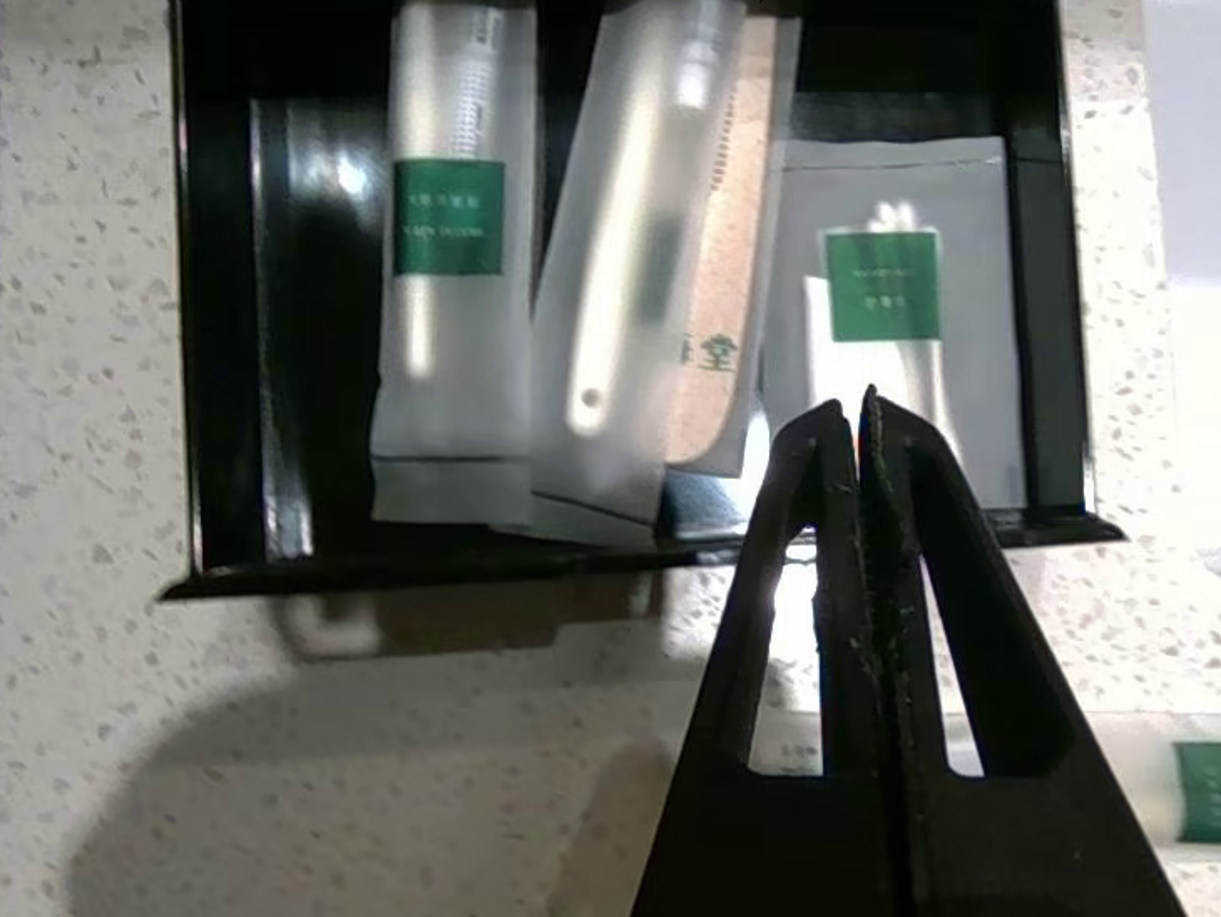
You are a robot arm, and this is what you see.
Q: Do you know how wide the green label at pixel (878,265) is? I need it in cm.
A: 2.8
